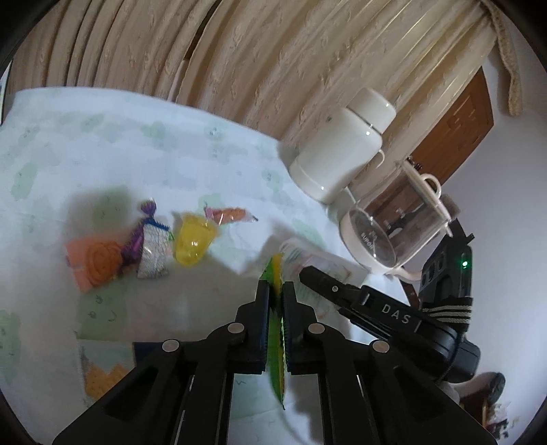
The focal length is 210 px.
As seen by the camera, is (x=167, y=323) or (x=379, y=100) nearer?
(x=167, y=323)

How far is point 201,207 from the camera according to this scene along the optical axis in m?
0.246

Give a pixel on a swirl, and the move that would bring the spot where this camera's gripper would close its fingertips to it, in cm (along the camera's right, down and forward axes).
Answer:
(94, 264), offset (-14.8, -0.8, -0.6)

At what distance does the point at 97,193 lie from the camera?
0.171 m

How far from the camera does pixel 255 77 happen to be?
0.678m

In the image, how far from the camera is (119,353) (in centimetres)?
10.6

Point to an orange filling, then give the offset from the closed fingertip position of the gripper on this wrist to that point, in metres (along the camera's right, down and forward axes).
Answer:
(229,214), offset (-0.053, -0.056, 0.115)

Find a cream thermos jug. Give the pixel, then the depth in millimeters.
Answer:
(342, 151), 347 millimeters

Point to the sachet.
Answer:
[276,337]

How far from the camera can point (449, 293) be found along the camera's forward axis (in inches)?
4.37

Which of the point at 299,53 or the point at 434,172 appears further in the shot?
the point at 434,172

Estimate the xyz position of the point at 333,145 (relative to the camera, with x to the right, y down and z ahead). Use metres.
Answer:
(0.107, -0.157, 0.349)

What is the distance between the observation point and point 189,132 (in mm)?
331

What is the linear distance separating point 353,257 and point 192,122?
39.3 cm

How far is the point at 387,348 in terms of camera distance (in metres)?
0.061

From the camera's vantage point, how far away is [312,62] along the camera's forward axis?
66.5cm

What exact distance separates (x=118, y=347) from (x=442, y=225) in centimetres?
44.7

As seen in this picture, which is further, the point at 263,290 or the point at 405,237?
the point at 405,237

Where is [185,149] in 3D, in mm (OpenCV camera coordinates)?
(-141, -131, 297)

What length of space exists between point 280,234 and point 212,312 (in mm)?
152

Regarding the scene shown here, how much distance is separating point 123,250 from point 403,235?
1.278ft

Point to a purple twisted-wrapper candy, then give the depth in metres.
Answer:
(138, 236), 0.153 metres
